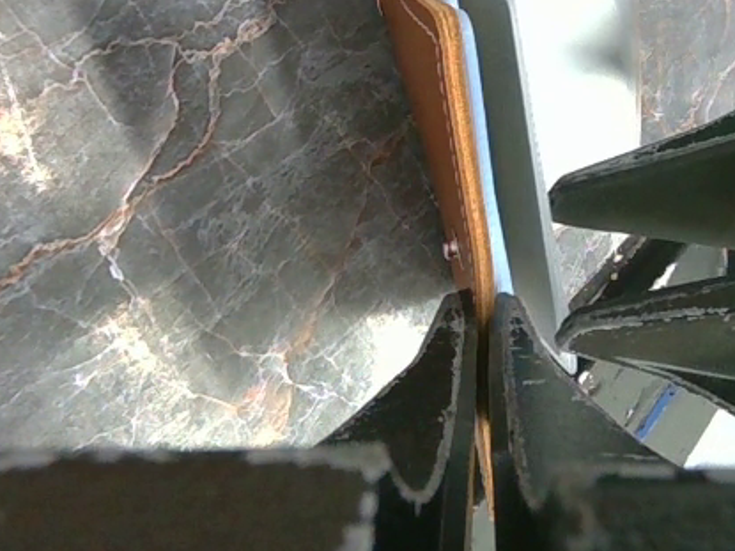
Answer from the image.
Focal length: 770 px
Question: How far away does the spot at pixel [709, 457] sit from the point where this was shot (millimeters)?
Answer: 394 mm.

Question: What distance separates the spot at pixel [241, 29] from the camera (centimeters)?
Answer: 15.8 cm.

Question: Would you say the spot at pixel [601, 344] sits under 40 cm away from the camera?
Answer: Yes.

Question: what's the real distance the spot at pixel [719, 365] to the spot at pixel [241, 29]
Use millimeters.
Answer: 126 mm.

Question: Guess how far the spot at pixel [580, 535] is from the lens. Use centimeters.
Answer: 3.2 cm.

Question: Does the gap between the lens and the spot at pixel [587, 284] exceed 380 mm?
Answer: No.

